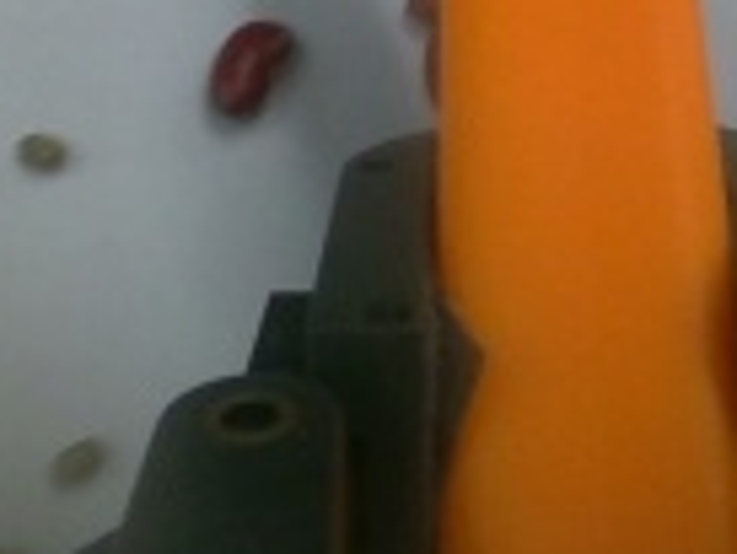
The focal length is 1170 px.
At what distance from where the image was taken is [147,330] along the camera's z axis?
0.148 meters

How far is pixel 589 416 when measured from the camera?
77mm

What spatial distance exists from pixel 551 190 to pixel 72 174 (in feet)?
0.296

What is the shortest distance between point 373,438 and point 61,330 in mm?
78

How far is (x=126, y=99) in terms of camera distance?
6.35 inches

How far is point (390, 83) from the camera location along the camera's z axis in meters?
0.169

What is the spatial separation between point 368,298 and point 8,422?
0.075 metres

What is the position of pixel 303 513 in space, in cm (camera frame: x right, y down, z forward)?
(-0.3, 1.2, 6.4)

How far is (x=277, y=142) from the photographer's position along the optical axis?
0.162m

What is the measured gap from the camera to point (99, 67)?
0.163m

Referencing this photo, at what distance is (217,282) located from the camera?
152mm

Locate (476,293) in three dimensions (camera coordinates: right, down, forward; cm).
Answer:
(0.8, 0.1, 8.3)

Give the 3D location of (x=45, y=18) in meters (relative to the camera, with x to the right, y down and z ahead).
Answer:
(-0.045, -0.036, 0.165)

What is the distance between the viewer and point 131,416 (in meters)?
0.143

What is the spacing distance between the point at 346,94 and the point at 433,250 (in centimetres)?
8.3

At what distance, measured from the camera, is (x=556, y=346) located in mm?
79
